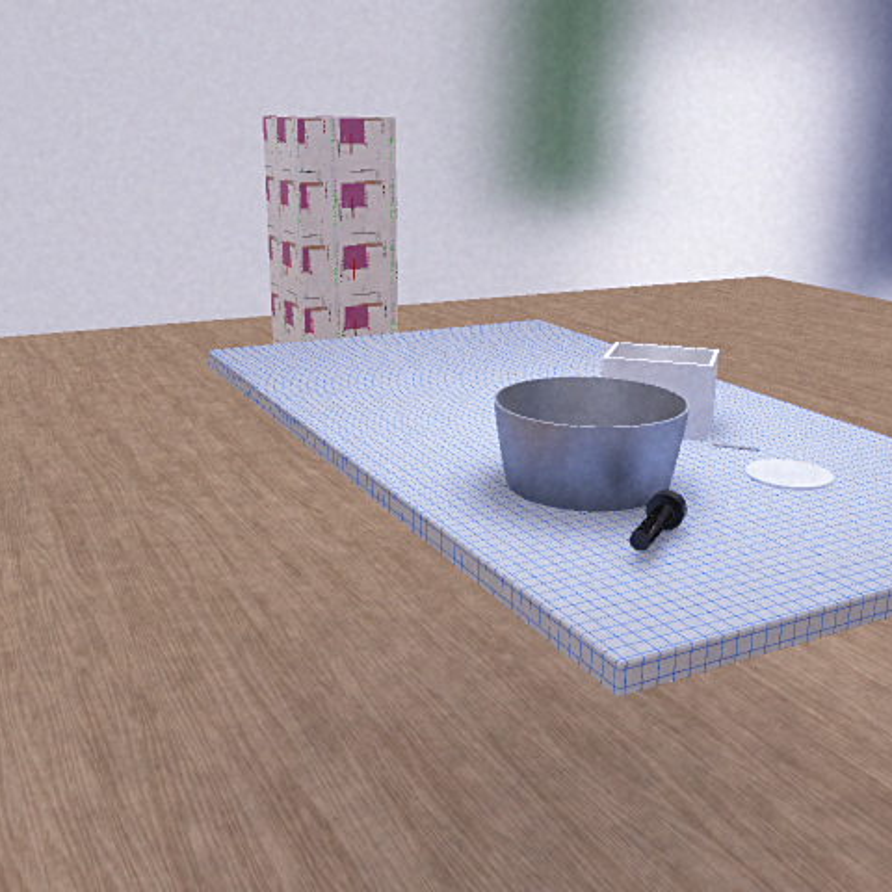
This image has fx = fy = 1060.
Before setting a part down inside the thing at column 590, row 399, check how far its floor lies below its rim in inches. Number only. 4
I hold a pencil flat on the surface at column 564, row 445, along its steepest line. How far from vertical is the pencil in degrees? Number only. 8
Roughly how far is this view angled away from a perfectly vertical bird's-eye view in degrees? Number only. 72
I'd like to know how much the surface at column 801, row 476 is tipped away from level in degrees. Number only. 0
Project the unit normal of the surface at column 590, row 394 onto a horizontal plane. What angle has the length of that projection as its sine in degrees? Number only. 82
